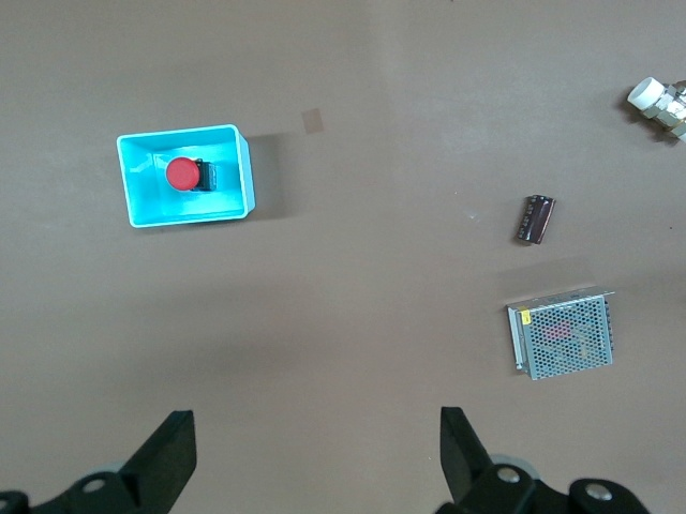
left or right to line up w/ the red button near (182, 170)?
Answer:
left
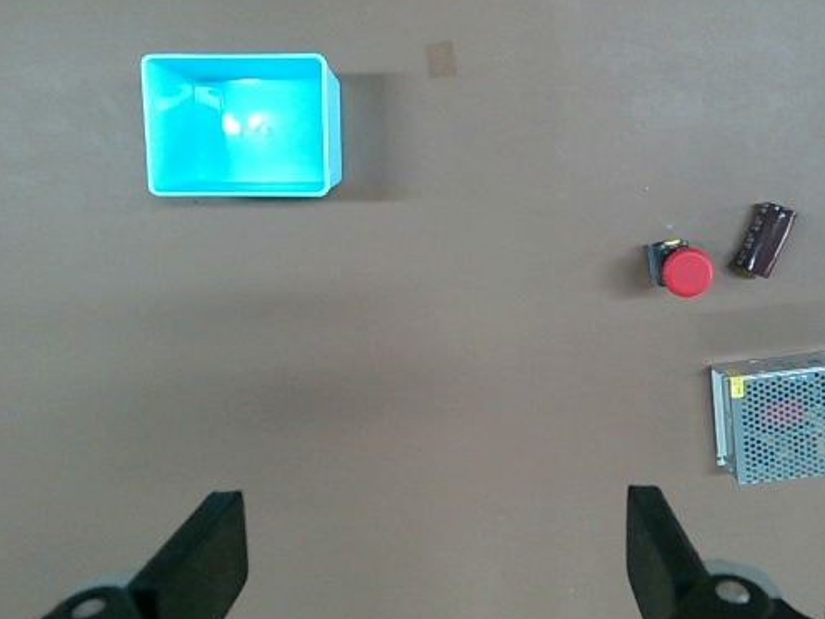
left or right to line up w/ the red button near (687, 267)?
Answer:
right
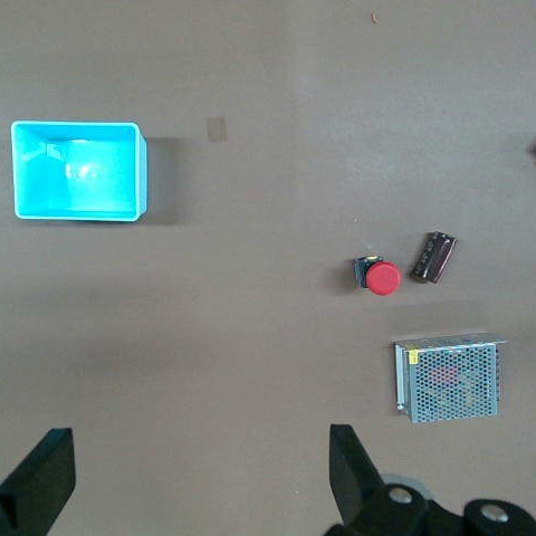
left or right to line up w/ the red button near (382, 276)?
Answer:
right
